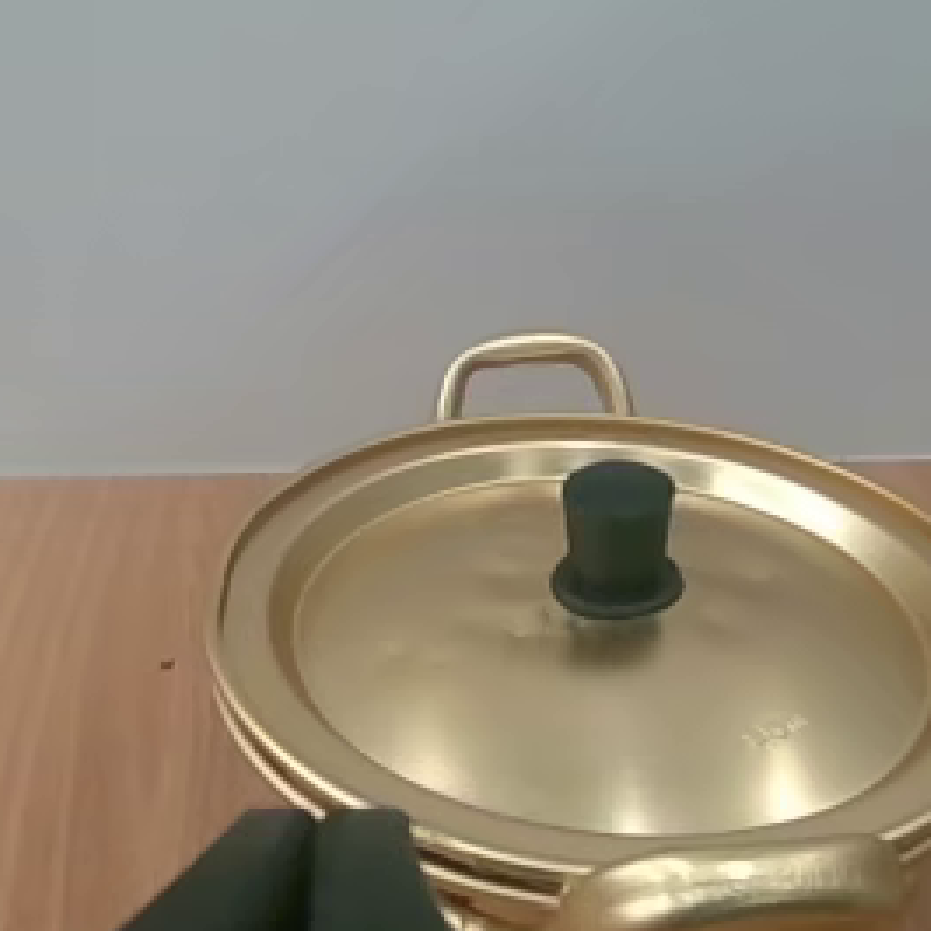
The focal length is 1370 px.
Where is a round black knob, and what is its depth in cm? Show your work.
Location: (621, 572)
Endpoints: (619, 460), (619, 617)
Size in the image = 617 - 460 = 157 px
Real size ≈ 3.2 cm
Distance = focal length · real size / size in the image = 1370 · 3.2 / 157 = 27.9 cm
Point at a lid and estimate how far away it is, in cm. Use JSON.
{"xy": [589, 642], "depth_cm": 27.0}
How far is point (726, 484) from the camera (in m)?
0.34
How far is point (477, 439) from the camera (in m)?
0.35
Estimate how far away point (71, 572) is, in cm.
43.4
